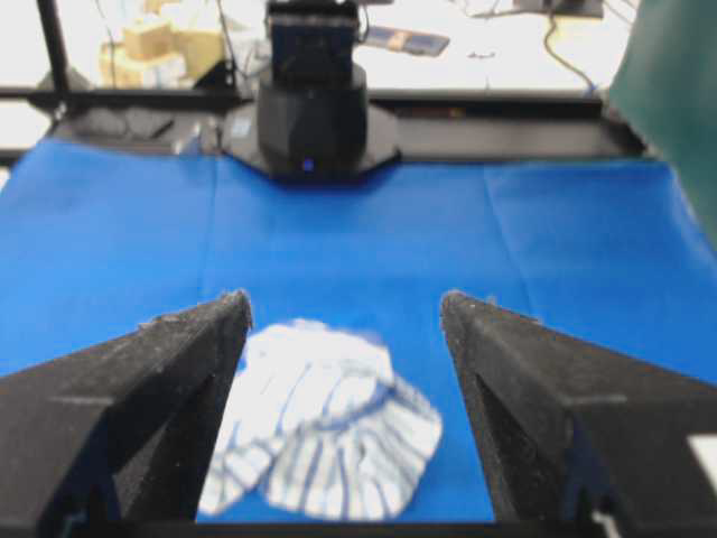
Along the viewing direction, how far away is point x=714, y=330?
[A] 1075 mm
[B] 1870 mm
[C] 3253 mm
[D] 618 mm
D
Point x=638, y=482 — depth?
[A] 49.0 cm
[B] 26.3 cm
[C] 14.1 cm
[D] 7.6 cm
D
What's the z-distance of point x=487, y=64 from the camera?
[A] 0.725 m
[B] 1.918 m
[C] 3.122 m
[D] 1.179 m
D
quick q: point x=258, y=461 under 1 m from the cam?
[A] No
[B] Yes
B
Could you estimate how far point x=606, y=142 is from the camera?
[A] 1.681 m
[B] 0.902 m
B
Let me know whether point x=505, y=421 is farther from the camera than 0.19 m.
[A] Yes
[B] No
B
